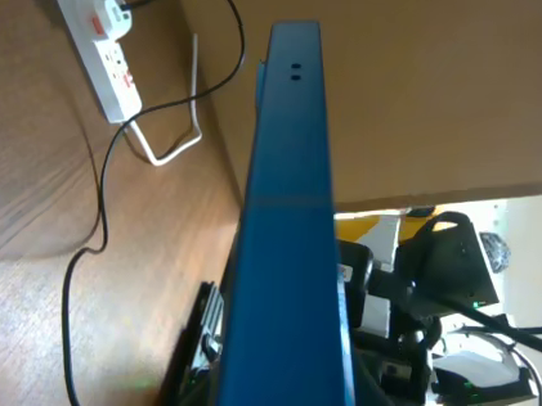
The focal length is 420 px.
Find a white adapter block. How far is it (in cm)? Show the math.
Position in the image: (98, 21)
Edge pixels: (74, 39), (128, 16)
Apparent size = √((128 − 74)² + (39 − 16)²) = 59 px
True size ≈ 6.8 cm
Distance = focal length × true size ÷ apparent size = 420 × 6.8 ÷ 59 = 48.4 cm
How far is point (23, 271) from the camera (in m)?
0.369
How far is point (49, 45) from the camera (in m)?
0.447
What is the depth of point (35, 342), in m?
0.370
